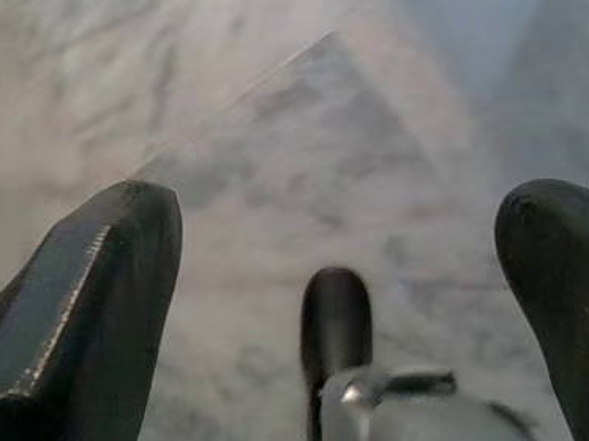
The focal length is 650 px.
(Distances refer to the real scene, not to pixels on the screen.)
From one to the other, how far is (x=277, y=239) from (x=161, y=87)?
0.199 meters

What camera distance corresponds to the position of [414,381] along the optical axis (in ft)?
1.276

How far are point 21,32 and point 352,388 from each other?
52.3cm

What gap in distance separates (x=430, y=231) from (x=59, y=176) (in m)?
0.389

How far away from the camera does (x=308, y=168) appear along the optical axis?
65.5cm

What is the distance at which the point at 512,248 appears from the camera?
104mm

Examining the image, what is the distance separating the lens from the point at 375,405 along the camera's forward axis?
35.5 centimetres

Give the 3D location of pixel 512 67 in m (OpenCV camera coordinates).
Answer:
(0.225, -0.158, 0.645)

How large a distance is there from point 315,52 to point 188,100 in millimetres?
141

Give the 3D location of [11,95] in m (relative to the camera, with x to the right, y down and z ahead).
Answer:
(-0.301, -0.133, 0.674)

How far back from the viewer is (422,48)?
647mm

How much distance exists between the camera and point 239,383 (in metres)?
0.663

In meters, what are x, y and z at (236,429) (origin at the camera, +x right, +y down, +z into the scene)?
(-0.059, 0.209, 0.665)

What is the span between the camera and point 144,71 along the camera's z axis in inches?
26.07

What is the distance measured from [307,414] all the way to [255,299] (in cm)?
12.6

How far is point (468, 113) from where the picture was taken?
64.7 cm

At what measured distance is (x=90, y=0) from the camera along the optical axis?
2.180 feet

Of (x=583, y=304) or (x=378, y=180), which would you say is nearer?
(x=583, y=304)

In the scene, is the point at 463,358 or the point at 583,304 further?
the point at 463,358

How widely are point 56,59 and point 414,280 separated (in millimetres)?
441

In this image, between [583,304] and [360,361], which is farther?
[360,361]
